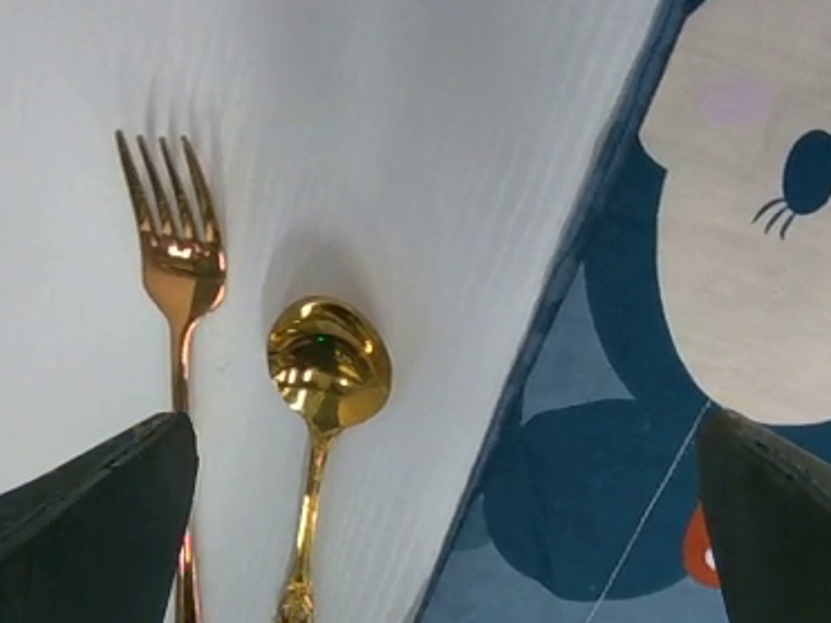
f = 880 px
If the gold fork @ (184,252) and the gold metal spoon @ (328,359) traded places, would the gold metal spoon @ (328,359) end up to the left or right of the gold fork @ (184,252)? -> Left
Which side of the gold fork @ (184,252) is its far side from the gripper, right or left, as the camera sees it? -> Left
